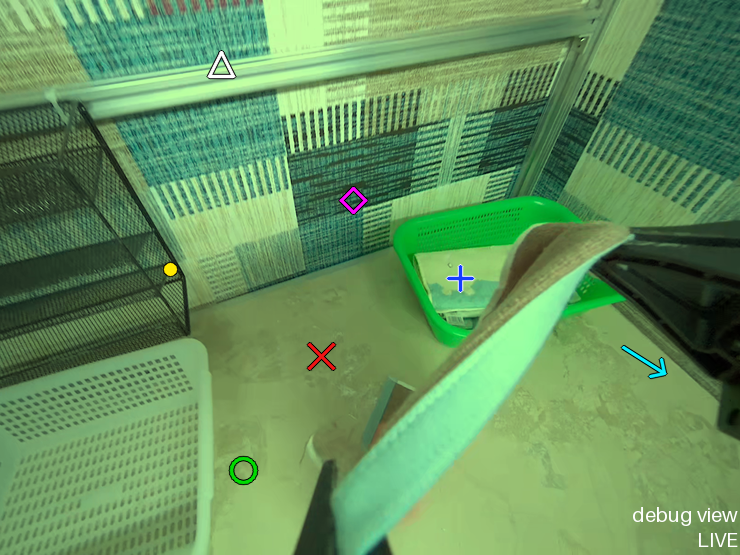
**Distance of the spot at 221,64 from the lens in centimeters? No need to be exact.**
36

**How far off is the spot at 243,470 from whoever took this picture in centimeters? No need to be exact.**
44

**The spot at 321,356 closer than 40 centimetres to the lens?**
No.

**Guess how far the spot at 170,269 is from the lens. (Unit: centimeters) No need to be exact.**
52

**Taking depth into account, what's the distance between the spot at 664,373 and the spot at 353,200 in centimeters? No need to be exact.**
61

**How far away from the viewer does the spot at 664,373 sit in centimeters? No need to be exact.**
57

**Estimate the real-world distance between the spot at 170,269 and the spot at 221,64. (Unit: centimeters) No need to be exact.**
33

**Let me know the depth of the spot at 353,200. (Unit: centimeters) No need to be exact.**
63

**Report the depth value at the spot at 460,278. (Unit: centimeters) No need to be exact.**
61

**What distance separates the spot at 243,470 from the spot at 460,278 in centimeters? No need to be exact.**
47

